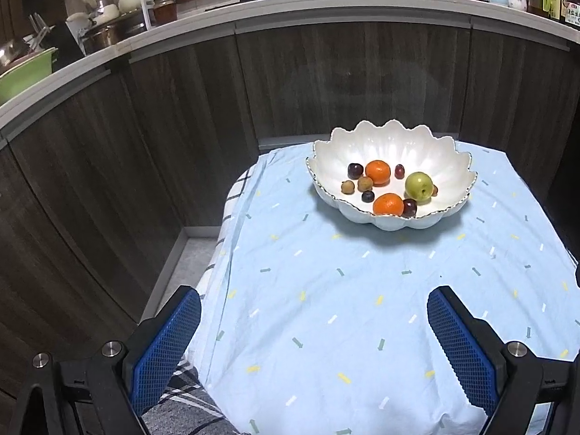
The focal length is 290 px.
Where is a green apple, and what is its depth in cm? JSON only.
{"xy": [418, 185], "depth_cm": 44.1}
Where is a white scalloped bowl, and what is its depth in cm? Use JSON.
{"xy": [394, 144], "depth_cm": 55.8}
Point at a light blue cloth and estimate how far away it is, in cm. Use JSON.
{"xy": [321, 346], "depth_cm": 30.2}
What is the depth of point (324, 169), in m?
0.507
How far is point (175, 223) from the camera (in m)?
1.016
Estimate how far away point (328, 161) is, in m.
0.525
